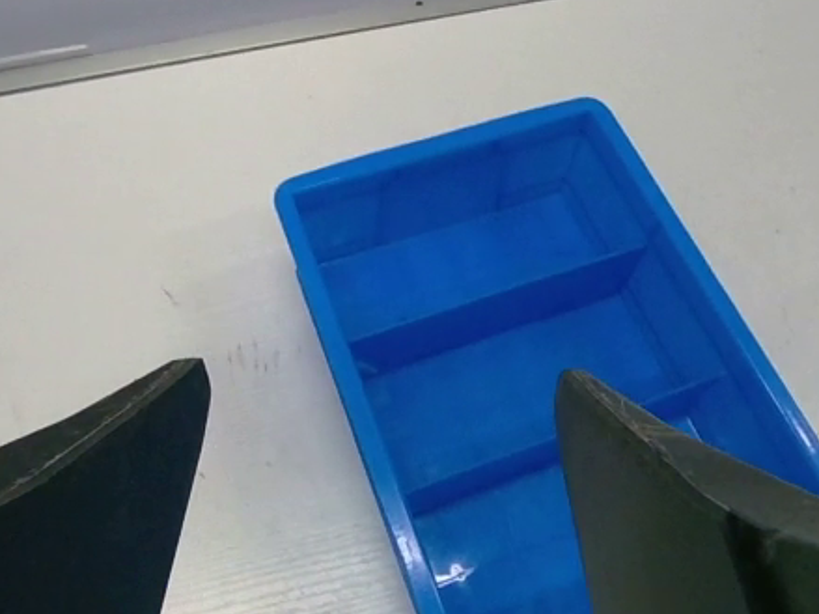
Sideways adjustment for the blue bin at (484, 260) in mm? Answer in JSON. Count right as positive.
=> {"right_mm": 53}
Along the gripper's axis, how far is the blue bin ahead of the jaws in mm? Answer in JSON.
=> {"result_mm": 234}
